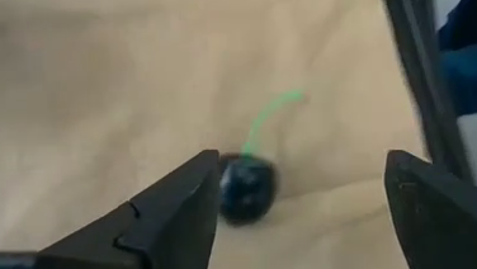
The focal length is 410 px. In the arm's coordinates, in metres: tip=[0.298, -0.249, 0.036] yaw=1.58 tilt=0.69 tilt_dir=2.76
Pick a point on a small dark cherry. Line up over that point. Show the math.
Small dark cherry: at (244, 189)
Spot straight below the gripper: (275, 181)
Gap right in the image ~ -0.010 m
Gap up in the image ~ -0.003 m
Image right, in the arm's axes = (cos(yaw), sin(yaw)) = (cos(1.58), sin(1.58)) = (-0.009, 1.000)
Image up, in the arm's axes = (-sin(yaw), cos(yaw)) = (-1.000, -0.009)
Move = gap right * image right + gap up * image up = -0.010 * (-0.009, 1.000) + (-0.003) * (-1.000, -0.009) = (0.003, -0.010) m
Target = tip + move = (0.298, -0.249) + (0.003, -0.010) = (0.301, -0.259) m
Length of the move = sqrt(0.003**2 + (-0.010)**2) = 0.010 m
Already lined up (within 0.02 m)? 0.010 < 0.02, so yes
